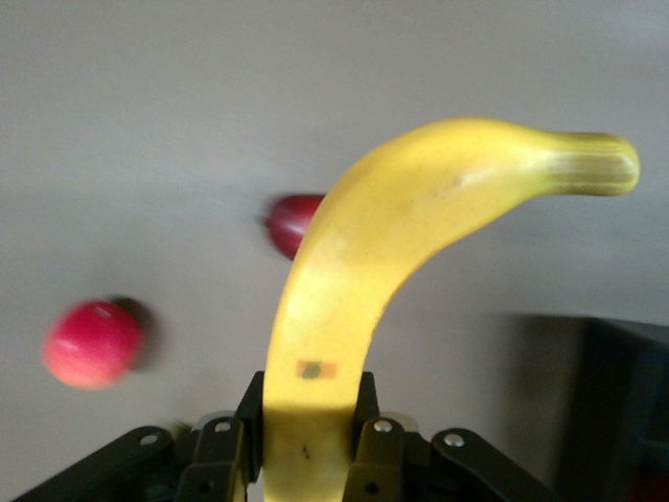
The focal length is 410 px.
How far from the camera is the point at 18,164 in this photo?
39.8 cm

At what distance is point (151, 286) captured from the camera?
0.404 m

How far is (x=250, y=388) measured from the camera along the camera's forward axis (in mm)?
145

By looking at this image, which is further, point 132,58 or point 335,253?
point 132,58

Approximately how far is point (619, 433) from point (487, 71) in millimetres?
307

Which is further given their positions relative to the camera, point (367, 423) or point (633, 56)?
point (633, 56)

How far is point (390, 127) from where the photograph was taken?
364mm

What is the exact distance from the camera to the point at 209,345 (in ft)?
1.336

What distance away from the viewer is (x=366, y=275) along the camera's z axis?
115mm

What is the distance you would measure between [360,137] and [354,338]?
28.0cm

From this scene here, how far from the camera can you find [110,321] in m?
0.364

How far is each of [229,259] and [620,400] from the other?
1.135 feet

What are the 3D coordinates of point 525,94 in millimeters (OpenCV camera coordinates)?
(164, -140, 351)

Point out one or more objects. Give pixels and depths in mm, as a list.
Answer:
- banana [397,242]: 112 mm
- pinkish-red round fruit [92,342]: 351 mm

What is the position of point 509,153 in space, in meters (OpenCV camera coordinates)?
(0.047, -0.028, 0.110)

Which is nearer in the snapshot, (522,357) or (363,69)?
(363,69)

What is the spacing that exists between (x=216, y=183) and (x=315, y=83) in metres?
0.130

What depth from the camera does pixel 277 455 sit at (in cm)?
12.6
